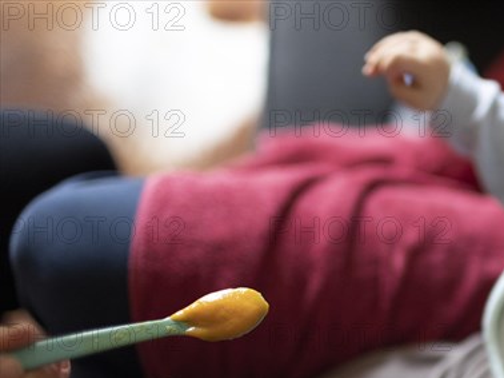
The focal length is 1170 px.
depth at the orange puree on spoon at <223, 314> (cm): 42.9
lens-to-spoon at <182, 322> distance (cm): 43.0
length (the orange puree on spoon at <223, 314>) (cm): 3.6
